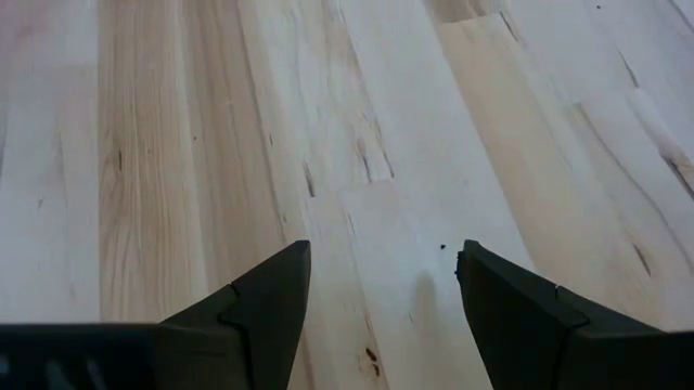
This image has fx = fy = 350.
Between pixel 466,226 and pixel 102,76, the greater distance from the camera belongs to pixel 102,76.
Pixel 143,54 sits 182 millimetres from the camera.
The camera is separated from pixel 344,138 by 163 millimetres.
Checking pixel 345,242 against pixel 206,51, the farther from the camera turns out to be pixel 206,51.
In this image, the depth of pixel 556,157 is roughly 159 millimetres.
